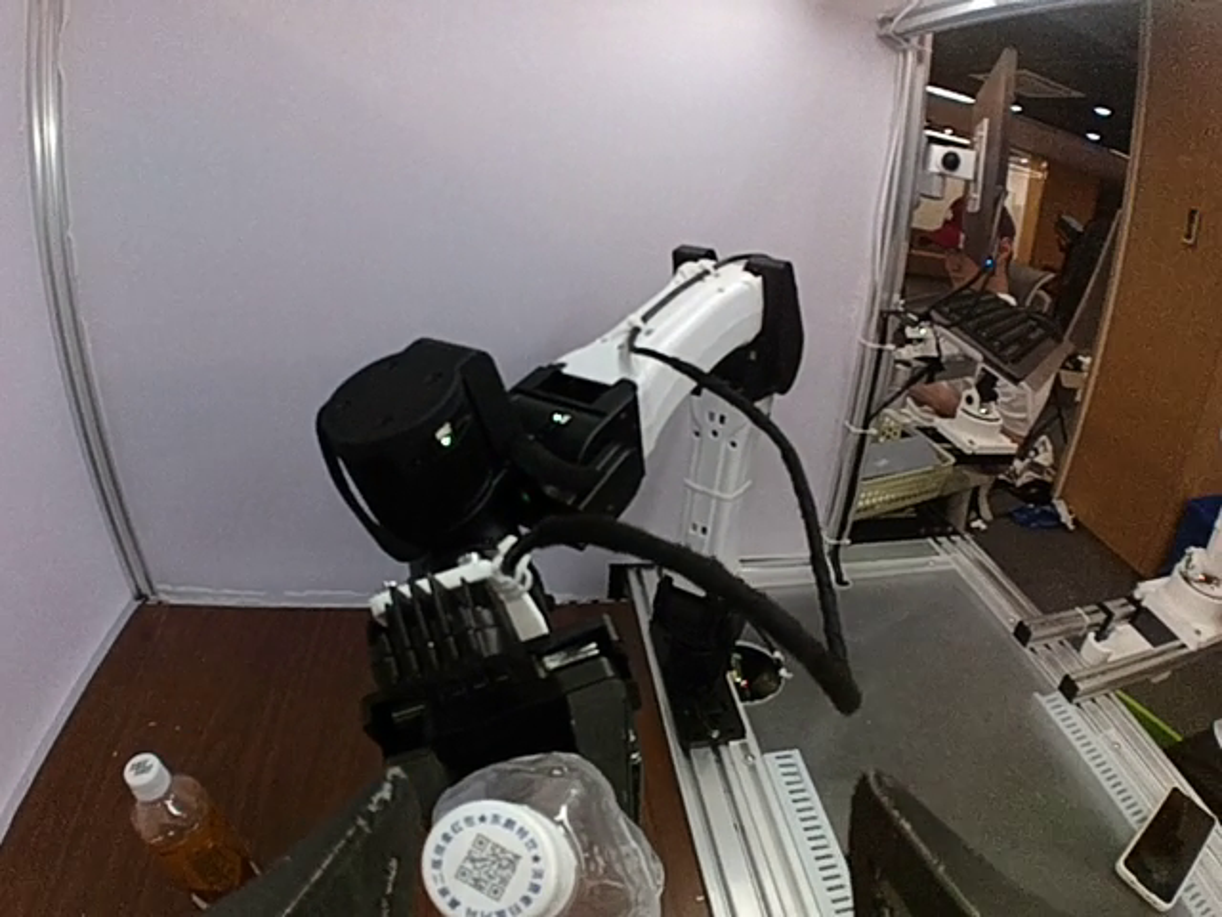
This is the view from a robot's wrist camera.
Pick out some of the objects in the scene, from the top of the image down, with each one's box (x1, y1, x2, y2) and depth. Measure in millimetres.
computer monitor: [964, 48, 1018, 266], 522 mm
white camera: [926, 143, 978, 181], 623 mm
black keyboard: [934, 292, 1060, 384], 700 mm
plastic basket: [853, 411, 955, 520], 1018 mm

